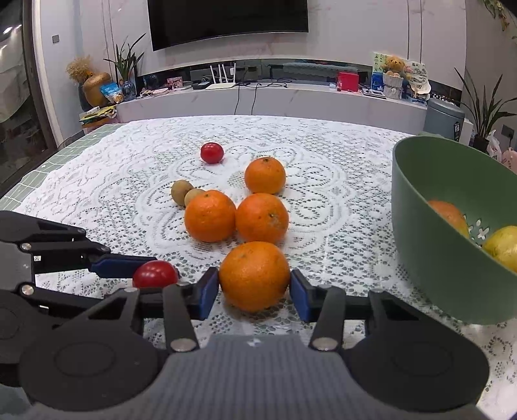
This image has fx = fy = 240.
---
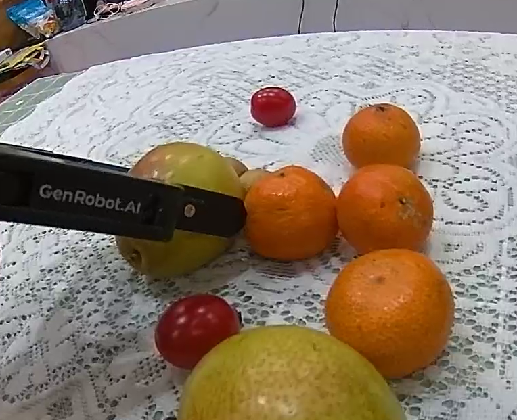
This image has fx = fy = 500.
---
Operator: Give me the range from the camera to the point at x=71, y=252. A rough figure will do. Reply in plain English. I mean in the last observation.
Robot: Depth: 31 centimeters.
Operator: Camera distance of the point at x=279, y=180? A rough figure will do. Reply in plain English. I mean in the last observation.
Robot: The camera is 23 centimeters from the point at x=279, y=180.
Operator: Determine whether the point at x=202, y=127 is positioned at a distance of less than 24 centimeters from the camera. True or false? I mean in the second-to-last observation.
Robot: false
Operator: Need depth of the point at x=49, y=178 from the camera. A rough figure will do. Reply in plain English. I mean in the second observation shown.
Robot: About 16 centimeters.
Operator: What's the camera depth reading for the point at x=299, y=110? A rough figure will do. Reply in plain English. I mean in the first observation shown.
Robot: Maybe 141 centimeters.
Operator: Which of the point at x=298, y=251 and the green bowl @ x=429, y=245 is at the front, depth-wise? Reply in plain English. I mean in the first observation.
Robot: The green bowl @ x=429, y=245 is closest.
